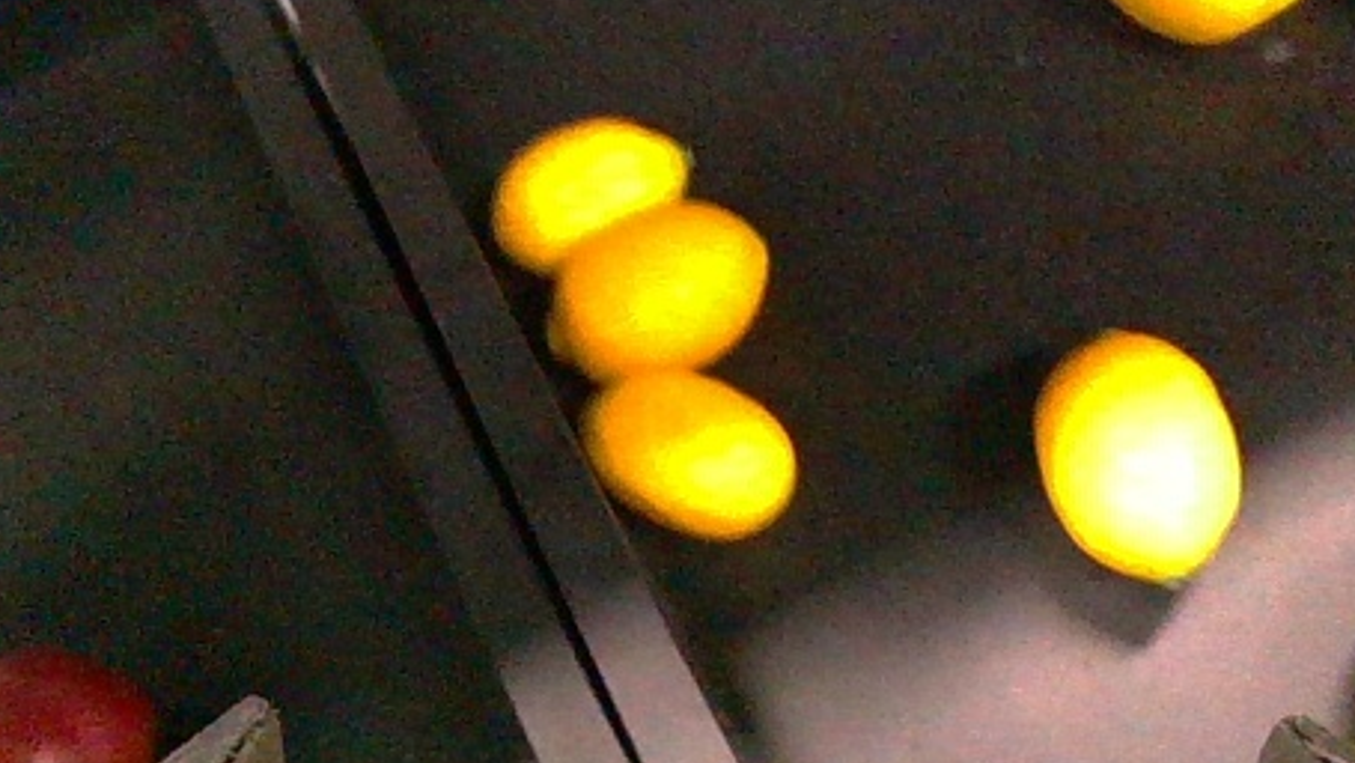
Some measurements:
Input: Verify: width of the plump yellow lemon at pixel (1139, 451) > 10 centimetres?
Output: Nope
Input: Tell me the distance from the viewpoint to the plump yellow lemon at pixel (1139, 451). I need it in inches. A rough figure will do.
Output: I'd say 15 inches.
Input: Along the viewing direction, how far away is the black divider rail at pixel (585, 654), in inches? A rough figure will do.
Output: Approximately 15 inches.
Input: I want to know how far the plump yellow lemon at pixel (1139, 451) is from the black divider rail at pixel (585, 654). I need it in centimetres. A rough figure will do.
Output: Just about 19 centimetres.
